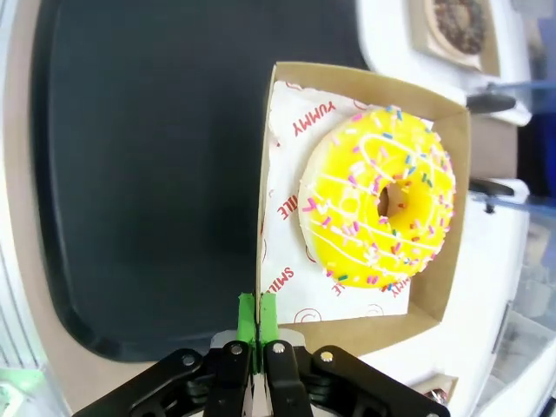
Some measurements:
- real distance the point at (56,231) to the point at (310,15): 273 millimeters
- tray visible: YES
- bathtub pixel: Can't see any bathtub
